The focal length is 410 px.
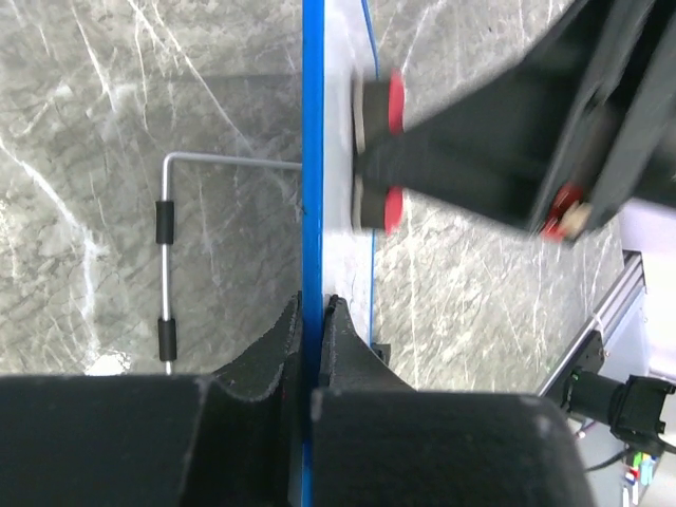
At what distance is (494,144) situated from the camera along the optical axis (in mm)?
160

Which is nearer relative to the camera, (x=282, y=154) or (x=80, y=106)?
(x=80, y=106)

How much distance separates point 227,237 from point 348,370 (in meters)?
0.21

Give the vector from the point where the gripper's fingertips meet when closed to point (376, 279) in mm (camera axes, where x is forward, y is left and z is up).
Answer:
(209, -40, -2)

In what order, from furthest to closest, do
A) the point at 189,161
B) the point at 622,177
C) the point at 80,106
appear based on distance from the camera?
the point at 189,161
the point at 80,106
the point at 622,177

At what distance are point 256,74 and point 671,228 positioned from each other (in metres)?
0.69

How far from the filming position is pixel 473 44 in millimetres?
398

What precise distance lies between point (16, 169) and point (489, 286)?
426 mm

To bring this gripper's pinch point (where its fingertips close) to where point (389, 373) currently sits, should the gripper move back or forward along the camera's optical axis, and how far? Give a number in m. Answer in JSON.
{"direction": "back", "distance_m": 0.070}

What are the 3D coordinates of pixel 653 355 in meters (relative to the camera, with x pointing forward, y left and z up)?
(0.798, -0.619, -0.194)

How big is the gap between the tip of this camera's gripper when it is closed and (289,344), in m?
0.05

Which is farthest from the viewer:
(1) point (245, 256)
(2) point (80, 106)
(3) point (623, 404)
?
(3) point (623, 404)

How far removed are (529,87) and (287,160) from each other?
0.585ft

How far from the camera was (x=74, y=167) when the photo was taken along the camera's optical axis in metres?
0.22

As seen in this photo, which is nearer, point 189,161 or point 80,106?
point 80,106

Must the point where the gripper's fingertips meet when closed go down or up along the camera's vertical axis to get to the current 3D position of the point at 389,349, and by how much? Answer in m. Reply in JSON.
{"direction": "down", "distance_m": 0.066}

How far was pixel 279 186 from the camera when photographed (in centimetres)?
29.4

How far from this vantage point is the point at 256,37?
0.27m

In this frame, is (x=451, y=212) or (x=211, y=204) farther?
(x=451, y=212)

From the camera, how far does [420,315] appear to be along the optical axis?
39.8 cm

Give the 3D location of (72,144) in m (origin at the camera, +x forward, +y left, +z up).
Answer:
(0.219, 0.141, 0.060)

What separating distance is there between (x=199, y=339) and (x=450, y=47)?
33.4 centimetres

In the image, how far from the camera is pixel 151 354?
25.6 centimetres

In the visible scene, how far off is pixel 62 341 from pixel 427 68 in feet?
1.13

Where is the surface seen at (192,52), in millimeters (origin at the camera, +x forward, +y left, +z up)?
(249, 87, 124)

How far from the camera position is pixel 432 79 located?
37.0cm

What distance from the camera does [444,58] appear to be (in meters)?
0.38
